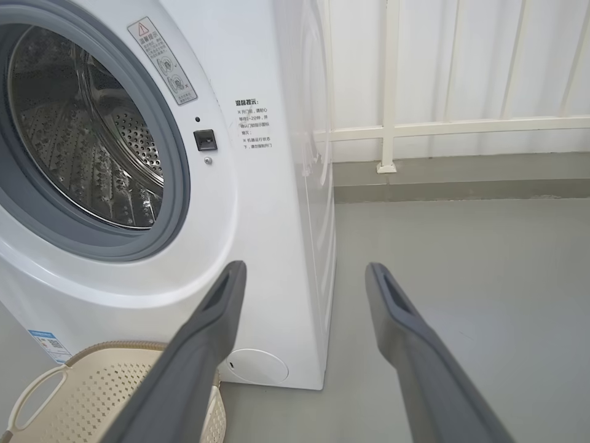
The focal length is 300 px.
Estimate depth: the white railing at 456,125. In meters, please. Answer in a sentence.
Looking through the camera, the white railing at 456,125 is about 0.959 meters away.
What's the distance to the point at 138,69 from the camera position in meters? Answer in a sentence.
The photo places the point at 138,69 at a depth of 0.287 meters.
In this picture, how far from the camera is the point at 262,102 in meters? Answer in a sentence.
Along the camera's viewing axis, the point at 262,102 is 0.269 meters out.
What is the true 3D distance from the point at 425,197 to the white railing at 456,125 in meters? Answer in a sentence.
The white railing at 456,125 lies at a distance from the point at 425,197 of about 0.249 meters.
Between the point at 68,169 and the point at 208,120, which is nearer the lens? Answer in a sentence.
In this photo, of the point at 208,120 and the point at 68,169, the one closer to the camera is the point at 208,120.
